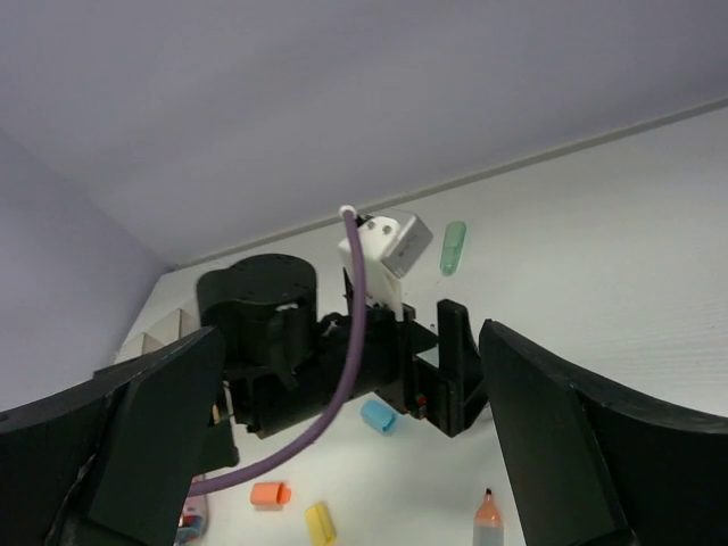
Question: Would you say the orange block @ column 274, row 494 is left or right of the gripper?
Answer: left

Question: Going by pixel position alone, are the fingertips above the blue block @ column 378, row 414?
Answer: yes

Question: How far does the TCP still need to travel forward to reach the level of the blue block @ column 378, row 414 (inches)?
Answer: 4.6 in

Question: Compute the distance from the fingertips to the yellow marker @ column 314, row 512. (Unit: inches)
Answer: 14.8 in

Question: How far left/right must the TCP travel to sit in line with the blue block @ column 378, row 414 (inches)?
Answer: right: 0.7 in

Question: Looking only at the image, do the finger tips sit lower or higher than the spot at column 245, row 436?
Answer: higher

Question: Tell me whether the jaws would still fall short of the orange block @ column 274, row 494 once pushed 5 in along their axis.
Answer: no

